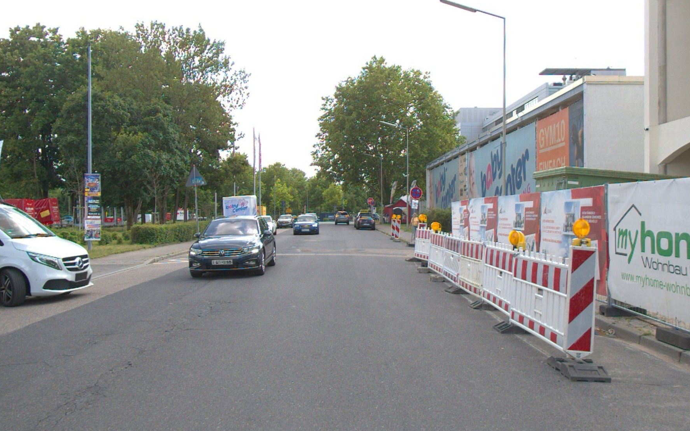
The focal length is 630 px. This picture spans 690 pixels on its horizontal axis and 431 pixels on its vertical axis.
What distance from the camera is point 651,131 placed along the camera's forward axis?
22363 mm

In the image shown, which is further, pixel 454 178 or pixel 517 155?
pixel 454 178

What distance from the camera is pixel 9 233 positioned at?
12.1 m

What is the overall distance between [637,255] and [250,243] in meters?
9.50

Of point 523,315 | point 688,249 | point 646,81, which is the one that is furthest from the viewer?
point 646,81

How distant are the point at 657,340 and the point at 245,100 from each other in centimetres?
5760

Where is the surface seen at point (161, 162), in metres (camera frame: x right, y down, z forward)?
(-14.38, -4.00, 49.78)

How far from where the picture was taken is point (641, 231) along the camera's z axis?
877cm

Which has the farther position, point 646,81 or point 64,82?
point 64,82

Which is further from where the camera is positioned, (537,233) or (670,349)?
(537,233)

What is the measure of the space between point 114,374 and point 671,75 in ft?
72.8

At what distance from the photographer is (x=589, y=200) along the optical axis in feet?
35.0

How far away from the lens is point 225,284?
46.7ft

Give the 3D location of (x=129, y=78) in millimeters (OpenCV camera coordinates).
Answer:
(-19048, -11609, 56386)

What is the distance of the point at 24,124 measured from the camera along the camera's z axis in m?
68.2

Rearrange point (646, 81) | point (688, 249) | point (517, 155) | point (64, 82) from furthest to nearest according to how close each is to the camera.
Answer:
point (64, 82) → point (517, 155) → point (646, 81) → point (688, 249)

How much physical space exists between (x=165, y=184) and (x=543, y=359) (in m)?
51.5

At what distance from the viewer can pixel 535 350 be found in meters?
7.52

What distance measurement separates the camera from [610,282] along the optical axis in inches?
389

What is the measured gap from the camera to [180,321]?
9.30 m

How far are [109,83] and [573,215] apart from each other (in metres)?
58.9

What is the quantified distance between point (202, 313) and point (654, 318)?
6972 mm

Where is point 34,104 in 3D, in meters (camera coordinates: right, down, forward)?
(-33.74, -11.52, 69.43)
